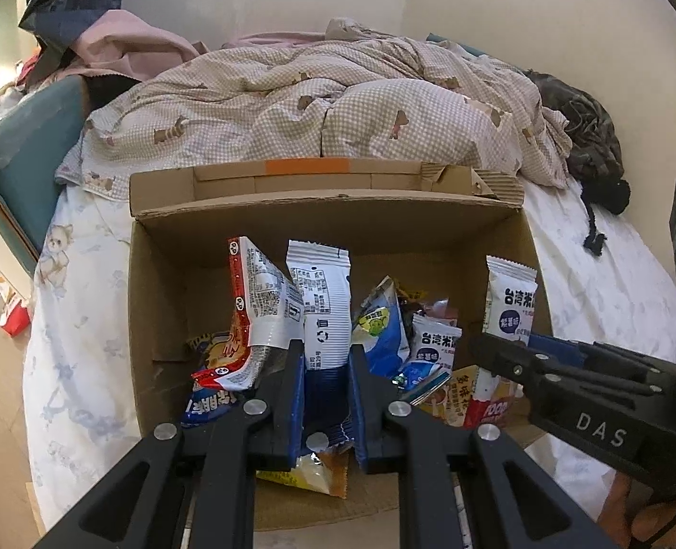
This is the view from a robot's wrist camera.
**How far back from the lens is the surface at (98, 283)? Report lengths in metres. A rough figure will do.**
0.28 metres

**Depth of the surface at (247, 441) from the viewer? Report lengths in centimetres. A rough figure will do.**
6 centimetres

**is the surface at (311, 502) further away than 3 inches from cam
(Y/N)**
Y

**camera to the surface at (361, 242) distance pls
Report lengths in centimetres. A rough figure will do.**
24 centimetres

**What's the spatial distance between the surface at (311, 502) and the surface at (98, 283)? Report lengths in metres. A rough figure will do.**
0.34 metres

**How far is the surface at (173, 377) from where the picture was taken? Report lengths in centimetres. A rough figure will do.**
17 centimetres

